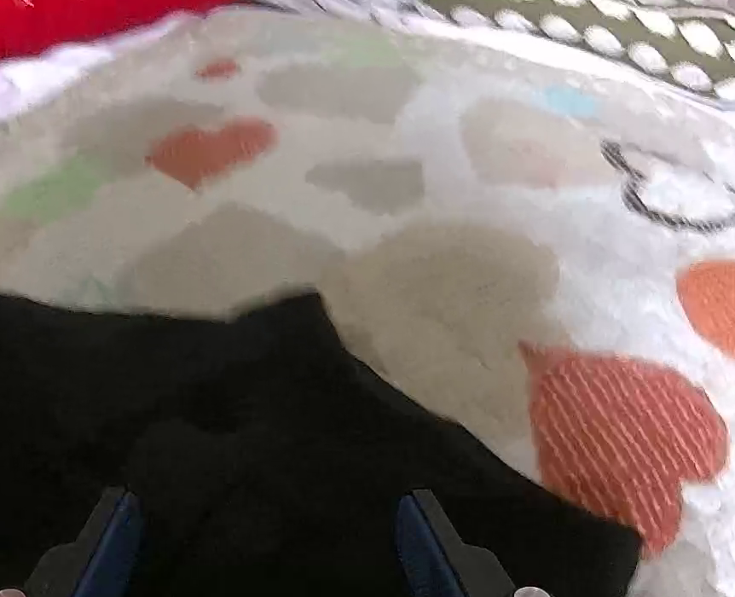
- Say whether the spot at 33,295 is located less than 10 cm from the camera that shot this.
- no
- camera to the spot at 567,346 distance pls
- ~19.9 cm
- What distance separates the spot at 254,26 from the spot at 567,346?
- ~49.7 cm
